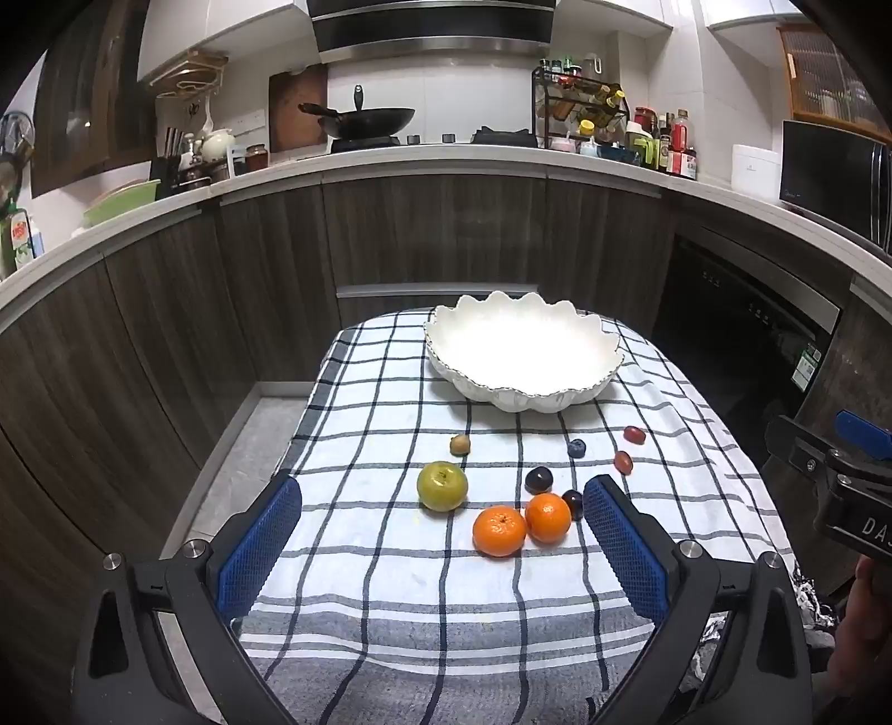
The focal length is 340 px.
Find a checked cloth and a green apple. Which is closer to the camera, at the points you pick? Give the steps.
Checked cloth: pixel (390, 603), depth ≈ 23.4 cm
Green apple: pixel (442, 487), depth ≈ 29.2 cm
Comparison: 23.4 < 29.2
Answer: checked cloth
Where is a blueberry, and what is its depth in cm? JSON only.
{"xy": [576, 448], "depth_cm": 36.0}
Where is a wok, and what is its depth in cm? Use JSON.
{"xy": [367, 120], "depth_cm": 79.8}
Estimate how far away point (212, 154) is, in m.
0.929
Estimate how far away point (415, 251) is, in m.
0.882
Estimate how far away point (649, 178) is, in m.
0.686
